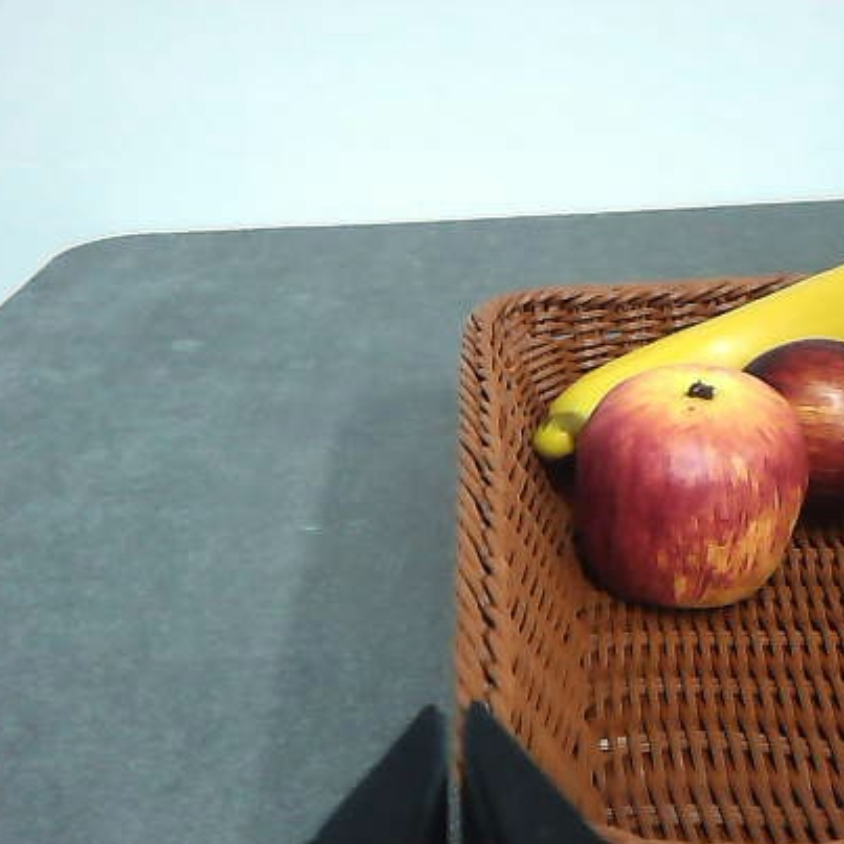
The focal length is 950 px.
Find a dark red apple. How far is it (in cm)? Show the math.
Location: (687, 455)
Opposite edges: (691, 367), (691, 606)
Size in the image = 606 - 367 = 239 px
True size: about 7.4 cm
Distance = focal length * true size / size in the image = 950 * 7.4 / 239 = 29.4 cm
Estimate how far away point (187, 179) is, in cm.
68.2
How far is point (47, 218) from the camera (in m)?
0.69
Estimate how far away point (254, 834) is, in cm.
25.0
